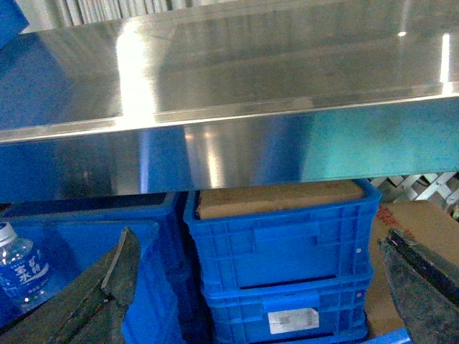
Query: Tell me how much farther the gripper must advance to line up with the blue box at column 268, row 249.
A. 28 cm B. 13 cm
Result: A.
Query: State the lateral offset of the blue box at column 268, row 249 with respect to the gripper tips.
A. 5 cm to the left B. 5 cm to the right
Result: B.
